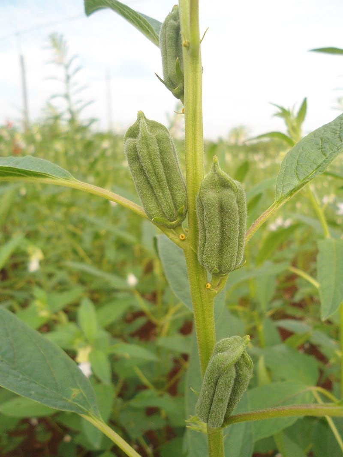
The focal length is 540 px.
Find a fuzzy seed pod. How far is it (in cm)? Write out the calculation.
Position in the image: (220, 222)
Edge pixels: (215, 156), (221, 274)
Span in pixels = sqrt((221 - 215)**2 + (274 - 156)**2) = 118 px
Actual span ~ 2.7 cm
Depth = focal length * actual span / span in pixels = 540 * 2.7 / 118 = 12.4 cm
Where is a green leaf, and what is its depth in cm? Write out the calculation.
Position in the image: (175, 268)
Edge pixels: (162, 234), (192, 311)
Span in pixels = sqrt((192 - 162)**2 + (311 - 234)**2) = 83 px
Actual span ~ 2.5 cm
Depth = focal length * actual span / span in pixels = 540 * 2.5 / 83 = 16.3 cm
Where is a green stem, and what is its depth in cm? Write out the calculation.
Position in the image: (319, 211)
Edge pixels: (309, 187), (329, 237)
Span in pixels = sqrt((329 - 309)**2 + (237 - 187)**2) = 54 px
Actual span ~ 2.1 cm
Depth = focal length * actual span / span in pixels = 540 * 2.1 / 54 = 21.0 cm
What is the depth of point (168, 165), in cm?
12.6
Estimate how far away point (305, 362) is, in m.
0.218
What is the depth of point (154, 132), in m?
0.127
